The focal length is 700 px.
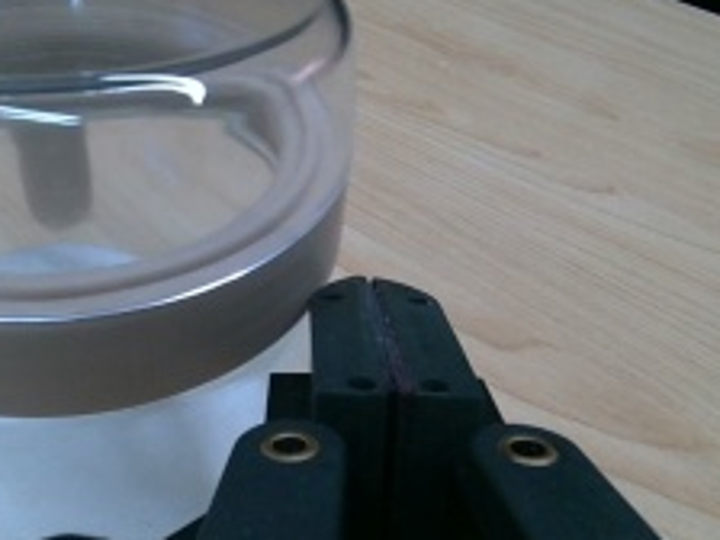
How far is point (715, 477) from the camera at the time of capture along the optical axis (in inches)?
7.18

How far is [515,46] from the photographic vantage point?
1.201ft

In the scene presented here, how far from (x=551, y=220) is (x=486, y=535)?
20.2 cm

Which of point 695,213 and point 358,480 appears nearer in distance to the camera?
point 358,480

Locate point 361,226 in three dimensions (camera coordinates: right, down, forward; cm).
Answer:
(0.0, -1.4, 23.8)

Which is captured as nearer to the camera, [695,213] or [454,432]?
[454,432]

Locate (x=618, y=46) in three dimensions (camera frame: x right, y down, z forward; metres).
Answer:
(0.135, -0.117, 0.386)

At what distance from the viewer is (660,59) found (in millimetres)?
379

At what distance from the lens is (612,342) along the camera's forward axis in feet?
0.704

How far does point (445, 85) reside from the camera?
1.062 feet

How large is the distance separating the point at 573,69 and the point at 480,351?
0.207m

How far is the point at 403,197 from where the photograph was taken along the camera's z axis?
0.254 m

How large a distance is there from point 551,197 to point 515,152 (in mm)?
31

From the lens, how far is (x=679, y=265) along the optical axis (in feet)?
0.817

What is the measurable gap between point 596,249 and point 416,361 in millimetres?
179

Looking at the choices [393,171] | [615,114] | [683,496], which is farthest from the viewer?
[615,114]

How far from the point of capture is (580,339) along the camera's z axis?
21.3 centimetres

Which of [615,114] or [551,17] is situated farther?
[551,17]

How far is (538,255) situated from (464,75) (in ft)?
0.414

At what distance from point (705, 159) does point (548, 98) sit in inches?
2.80

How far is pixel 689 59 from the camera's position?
38.6cm

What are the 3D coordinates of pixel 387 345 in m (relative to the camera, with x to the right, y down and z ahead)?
(0.003, 0.010, 0.094)

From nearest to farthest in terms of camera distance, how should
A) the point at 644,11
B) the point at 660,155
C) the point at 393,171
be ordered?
the point at 393,171 < the point at 660,155 < the point at 644,11
